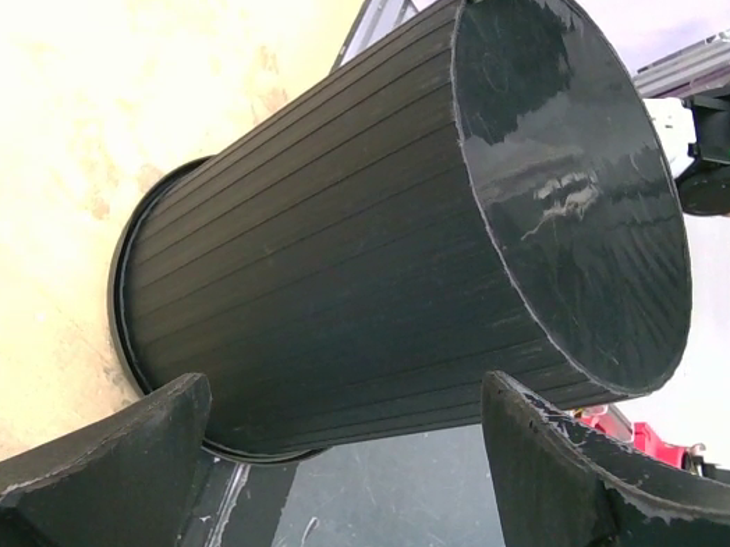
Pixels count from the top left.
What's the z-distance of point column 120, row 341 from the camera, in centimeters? 33.3 centimeters.
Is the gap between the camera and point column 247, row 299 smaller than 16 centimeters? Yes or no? No.
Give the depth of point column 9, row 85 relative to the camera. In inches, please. 13.1 inches.
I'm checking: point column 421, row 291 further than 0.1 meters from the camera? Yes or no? Yes.
